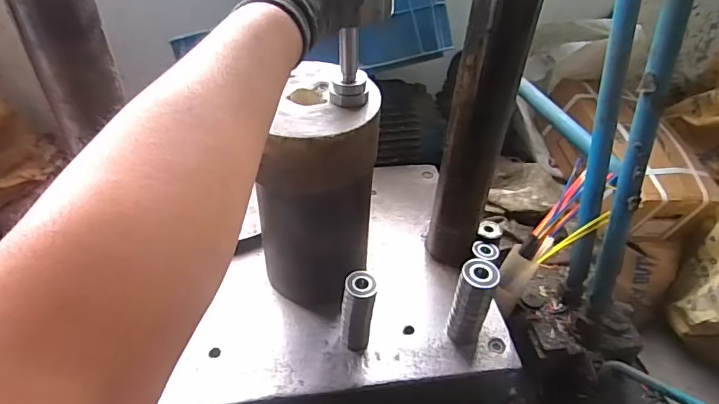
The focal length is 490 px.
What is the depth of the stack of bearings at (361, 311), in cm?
54.1
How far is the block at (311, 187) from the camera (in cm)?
56.2
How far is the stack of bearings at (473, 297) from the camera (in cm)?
55.2
